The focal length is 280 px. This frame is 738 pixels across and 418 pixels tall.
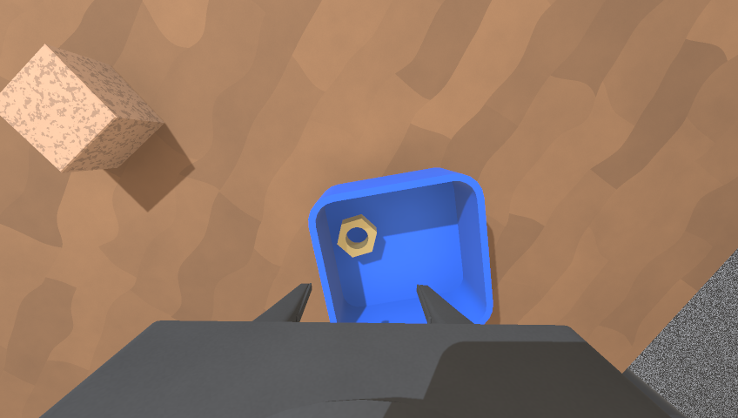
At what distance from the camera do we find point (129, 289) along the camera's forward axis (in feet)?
0.916

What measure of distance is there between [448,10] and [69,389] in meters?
0.527

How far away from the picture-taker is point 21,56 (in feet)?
0.763

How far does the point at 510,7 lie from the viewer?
9.17 inches

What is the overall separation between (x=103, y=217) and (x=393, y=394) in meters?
0.324

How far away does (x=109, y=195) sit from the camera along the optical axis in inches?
10.19

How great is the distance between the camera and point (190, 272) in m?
0.277

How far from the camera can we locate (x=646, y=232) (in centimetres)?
27.8

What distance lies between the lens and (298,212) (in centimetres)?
26.6

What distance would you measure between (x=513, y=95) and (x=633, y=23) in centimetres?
11.1

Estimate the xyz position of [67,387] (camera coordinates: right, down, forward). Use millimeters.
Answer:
(-320, 190, 302)

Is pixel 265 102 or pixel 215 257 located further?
pixel 215 257

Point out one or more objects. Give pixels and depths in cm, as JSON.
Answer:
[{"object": "nut", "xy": [360, 246], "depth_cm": 26.0}, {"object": "box", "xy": [77, 111], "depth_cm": 19.6}, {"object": "bin", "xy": [405, 247], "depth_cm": 27.3}]

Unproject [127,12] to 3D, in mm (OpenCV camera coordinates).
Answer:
(-193, -157, 228)

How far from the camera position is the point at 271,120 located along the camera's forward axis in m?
0.248

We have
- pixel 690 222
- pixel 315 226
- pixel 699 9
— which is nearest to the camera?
pixel 315 226

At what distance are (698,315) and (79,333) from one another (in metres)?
2.080

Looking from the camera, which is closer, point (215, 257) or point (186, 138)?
point (186, 138)
